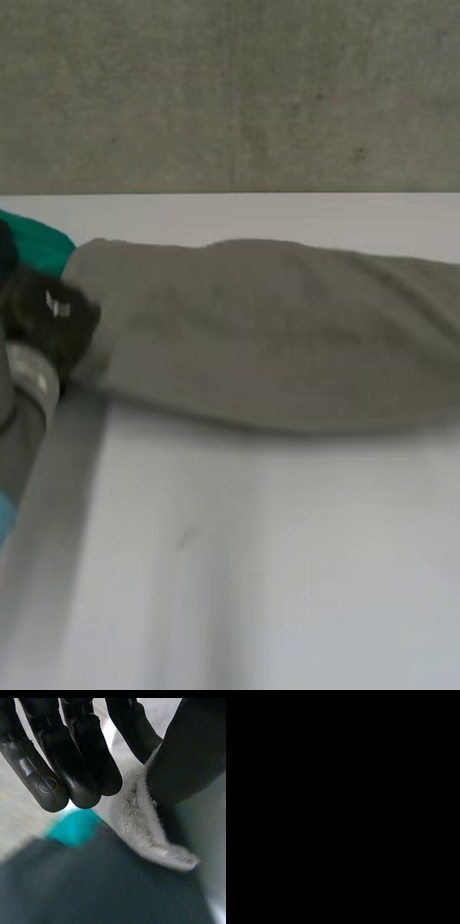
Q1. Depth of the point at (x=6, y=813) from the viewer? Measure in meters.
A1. 0.625 m

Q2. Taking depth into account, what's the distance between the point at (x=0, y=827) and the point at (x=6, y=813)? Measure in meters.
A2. 0.038 m

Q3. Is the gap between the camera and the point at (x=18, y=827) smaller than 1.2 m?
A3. yes

